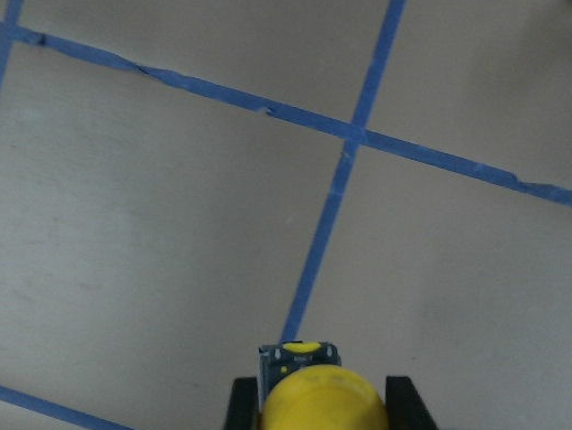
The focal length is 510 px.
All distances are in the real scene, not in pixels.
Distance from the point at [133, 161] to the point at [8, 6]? 13.1 cm.
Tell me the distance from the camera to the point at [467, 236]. 33.0 cm.
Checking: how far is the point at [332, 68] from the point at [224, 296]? 16.4 cm.
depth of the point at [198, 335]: 34.4 cm.
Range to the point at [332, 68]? 32.8 cm.
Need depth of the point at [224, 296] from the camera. 34.1 cm.
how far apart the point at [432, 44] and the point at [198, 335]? 24.2 cm.
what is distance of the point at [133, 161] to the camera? 33.9 cm.
